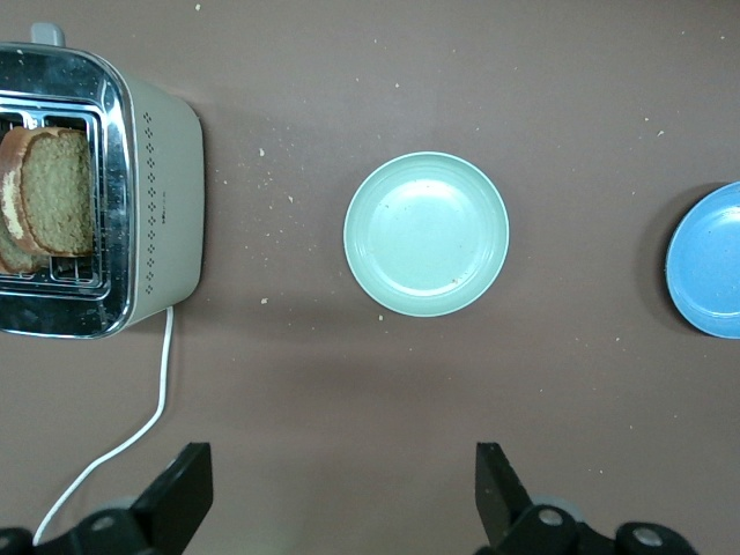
Operator: If I want the fingers aimed exactly at the mint-green plate near (428, 220), how do I shift them without going forward? Use a full sentence.
Robot: To point right at the mint-green plate near (428, 220), I need to shift 8 cm right and 10 cm up.
Operator: Before grasping the toaster near (145, 135), does the gripper need to go left? Reply YES or NO.
Robot: YES
Operator: Which vertical adjustment, up or down in the camera picture, aims the jaws straight at the toaster near (145, 135)? Use a full sentence.
Robot: To be aimed dead at the toaster near (145, 135), I should move in my camera view up.
